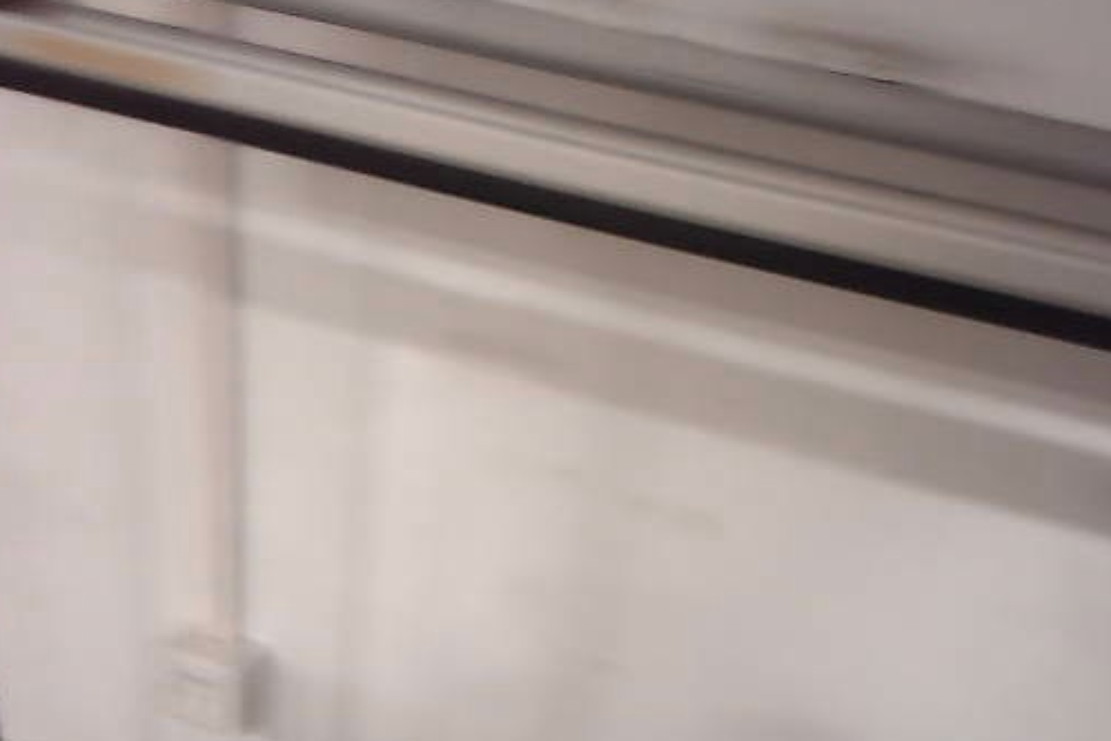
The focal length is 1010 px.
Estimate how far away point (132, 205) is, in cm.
80.0
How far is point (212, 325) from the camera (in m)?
0.828
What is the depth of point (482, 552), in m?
0.862
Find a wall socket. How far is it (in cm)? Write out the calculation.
Location: (212, 675)
Edges: (160, 676), (260, 686)
Size in the image = sqrt((260 - 160)**2 + (686 - 676)**2) = 100 px
True size ~ 10.5 cm
Depth = focal length * true size / size in the image = 1010 * 10.5 / 100 = 106.0 cm
